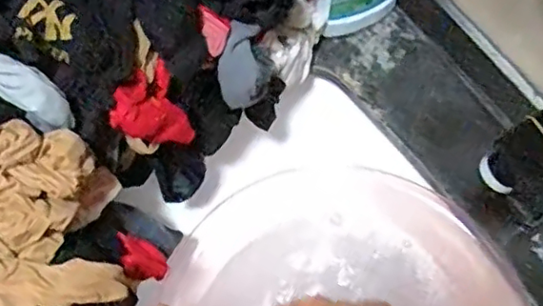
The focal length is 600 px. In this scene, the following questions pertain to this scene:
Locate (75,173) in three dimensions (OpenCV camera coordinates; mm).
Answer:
(-136, 14, 418)

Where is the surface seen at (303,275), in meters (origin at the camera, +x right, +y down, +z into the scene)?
(0.030, 0.115, 0.565)

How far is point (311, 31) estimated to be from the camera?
589 millimetres

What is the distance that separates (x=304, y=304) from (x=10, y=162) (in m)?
0.228

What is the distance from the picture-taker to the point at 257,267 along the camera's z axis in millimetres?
569

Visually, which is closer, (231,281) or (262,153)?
(231,281)

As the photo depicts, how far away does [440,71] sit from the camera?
612 mm

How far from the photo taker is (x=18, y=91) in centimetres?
42.9

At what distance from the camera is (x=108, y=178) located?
47.9 cm

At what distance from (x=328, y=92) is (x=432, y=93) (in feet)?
0.371

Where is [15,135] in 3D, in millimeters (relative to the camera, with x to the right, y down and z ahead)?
(-180, -12, 422)

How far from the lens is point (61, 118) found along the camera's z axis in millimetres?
437

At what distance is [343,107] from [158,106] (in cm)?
24.5

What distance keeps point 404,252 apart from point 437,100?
6.07 inches

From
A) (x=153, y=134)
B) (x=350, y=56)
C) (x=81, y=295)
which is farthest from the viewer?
(x=350, y=56)

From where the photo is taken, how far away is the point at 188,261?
0.573 meters

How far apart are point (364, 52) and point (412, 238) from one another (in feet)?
0.646

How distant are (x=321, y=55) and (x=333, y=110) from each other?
6.8cm

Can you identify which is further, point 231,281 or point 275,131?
point 275,131

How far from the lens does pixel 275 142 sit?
0.667m

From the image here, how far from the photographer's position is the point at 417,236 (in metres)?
0.589

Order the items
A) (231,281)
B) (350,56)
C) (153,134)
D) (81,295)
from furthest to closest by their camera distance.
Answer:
1. (350,56)
2. (231,281)
3. (153,134)
4. (81,295)

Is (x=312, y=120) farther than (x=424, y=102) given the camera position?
Yes
